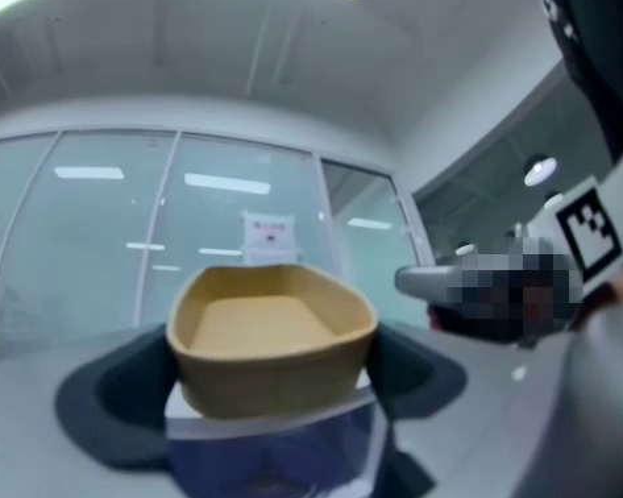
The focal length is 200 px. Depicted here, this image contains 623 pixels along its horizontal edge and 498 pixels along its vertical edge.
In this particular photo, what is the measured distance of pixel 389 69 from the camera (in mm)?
1874

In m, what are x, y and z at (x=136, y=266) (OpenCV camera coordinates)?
(-0.866, 0.113, 0.760)

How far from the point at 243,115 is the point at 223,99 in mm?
293

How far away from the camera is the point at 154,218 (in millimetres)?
866

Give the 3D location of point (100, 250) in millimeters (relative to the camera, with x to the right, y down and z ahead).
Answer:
(-1079, 42, 682)

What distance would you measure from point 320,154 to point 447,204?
4.868 m

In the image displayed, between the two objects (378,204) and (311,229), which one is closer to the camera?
(311,229)

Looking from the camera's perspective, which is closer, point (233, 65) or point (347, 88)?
point (233, 65)

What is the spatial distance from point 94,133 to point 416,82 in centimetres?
312.8

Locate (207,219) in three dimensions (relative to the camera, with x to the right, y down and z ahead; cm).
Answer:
(-58.4, -16.2, 100.7)

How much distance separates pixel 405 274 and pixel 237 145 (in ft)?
4.848

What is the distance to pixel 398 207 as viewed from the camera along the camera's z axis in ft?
6.133

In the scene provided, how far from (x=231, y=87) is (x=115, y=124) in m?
1.161

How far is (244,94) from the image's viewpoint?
1512mm

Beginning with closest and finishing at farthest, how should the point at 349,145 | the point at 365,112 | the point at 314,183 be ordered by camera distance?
the point at 314,183, the point at 349,145, the point at 365,112

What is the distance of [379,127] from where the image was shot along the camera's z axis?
224.5cm

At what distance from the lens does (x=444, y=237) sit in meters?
4.424

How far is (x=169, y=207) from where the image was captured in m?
0.923

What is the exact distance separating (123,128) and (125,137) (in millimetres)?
98

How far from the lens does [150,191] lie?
2.935ft

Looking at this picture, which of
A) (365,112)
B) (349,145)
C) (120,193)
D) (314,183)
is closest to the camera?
(120,193)

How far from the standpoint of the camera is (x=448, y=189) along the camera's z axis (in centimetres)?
424.2

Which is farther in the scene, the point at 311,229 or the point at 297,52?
the point at 297,52
